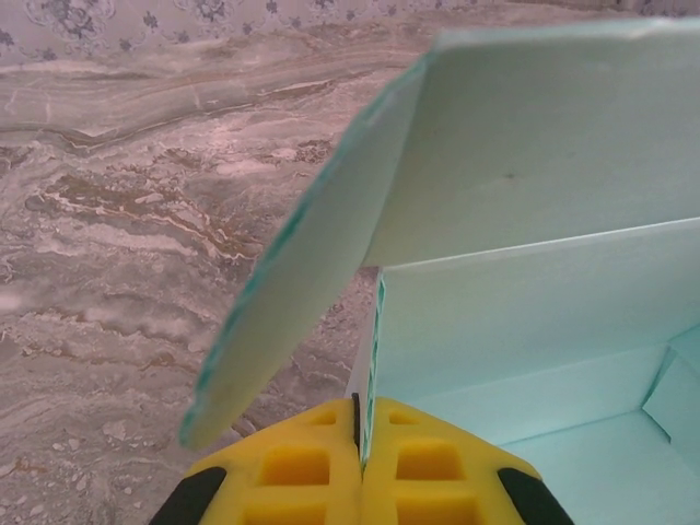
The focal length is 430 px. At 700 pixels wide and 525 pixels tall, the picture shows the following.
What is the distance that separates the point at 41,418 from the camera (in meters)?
0.18

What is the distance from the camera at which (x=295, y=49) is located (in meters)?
0.40

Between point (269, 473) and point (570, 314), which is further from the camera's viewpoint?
point (570, 314)

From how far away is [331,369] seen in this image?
0.20 m

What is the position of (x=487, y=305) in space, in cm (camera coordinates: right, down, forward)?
(3.1, 1.0, 10.0)

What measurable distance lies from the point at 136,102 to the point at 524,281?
0.34 meters

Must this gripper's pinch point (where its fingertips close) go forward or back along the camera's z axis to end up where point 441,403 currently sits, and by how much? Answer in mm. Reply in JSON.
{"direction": "forward", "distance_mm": 51}

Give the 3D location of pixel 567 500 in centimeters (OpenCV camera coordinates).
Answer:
(7.9, 8.9, 15.9)

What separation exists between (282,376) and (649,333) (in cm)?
14.7

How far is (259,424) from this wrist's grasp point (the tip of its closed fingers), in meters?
0.11

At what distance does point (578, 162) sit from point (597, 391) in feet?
0.41

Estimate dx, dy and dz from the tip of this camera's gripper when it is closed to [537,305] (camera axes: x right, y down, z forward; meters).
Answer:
(0.044, -0.024, 0.014)

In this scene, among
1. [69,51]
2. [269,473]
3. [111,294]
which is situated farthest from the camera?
[69,51]

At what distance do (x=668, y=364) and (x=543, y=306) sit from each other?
9.2 centimetres

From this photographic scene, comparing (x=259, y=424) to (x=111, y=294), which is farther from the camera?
(x=111, y=294)

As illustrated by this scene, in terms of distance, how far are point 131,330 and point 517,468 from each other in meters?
0.20

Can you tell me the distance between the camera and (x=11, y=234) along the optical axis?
0.24 m

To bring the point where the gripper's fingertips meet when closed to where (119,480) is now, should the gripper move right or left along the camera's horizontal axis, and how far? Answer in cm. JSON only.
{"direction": "left", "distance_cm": 9.4}

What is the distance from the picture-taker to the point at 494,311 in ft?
0.34

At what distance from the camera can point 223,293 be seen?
0.23 m

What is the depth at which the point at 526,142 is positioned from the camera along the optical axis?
0.06m

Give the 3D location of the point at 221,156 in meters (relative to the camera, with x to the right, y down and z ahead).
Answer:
(-0.093, -0.074, 0.297)

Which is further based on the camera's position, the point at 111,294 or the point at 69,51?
the point at 69,51

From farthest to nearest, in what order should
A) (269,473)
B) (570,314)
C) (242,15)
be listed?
(242,15)
(570,314)
(269,473)

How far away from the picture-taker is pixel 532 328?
11.7 cm

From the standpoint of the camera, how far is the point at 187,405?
187 mm

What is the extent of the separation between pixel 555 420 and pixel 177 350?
16.8cm
